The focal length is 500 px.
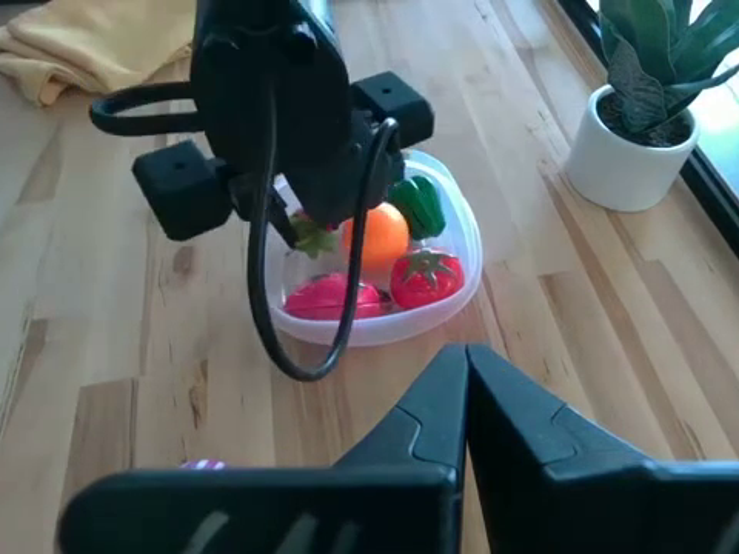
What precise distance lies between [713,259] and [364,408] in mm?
336

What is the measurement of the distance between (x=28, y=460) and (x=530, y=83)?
0.572 meters

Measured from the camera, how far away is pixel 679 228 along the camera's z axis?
0.439 m

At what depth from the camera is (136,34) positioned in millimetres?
588

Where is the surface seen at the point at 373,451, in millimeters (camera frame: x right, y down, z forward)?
(1, 22, 62)

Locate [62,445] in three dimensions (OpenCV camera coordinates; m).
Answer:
(-0.205, 0.113, 0.353)

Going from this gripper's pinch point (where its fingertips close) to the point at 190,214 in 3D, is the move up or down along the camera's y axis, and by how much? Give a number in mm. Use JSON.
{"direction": "up", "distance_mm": 52}

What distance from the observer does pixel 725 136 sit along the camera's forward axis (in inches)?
64.44

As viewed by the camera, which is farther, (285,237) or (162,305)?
(162,305)

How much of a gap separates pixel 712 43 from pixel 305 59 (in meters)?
0.331

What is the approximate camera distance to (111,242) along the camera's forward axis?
1.471 feet

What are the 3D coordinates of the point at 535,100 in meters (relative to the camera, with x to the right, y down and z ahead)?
(0.185, -0.196, 0.539)

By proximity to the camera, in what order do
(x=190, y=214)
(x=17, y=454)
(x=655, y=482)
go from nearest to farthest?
(x=655, y=482)
(x=190, y=214)
(x=17, y=454)

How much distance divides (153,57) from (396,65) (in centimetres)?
27.0

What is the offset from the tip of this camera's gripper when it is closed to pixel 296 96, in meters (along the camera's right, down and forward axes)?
(-0.053, -0.099, 0.118)

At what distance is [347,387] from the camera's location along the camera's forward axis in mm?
367

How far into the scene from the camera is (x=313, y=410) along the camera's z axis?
0.361 metres

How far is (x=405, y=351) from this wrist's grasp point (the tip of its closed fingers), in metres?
0.276

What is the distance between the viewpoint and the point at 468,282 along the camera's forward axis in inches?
14.80

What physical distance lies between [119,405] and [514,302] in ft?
0.999

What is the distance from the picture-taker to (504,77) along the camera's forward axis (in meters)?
0.564

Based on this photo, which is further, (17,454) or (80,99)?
(80,99)

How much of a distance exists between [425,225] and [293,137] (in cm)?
17.3

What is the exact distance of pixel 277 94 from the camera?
0.223 meters

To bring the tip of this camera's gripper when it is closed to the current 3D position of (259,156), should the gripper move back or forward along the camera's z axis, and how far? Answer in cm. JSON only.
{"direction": "forward", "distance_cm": 13.2}

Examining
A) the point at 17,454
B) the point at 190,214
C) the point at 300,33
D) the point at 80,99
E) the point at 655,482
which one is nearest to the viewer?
the point at 655,482

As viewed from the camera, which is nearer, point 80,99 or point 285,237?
point 285,237
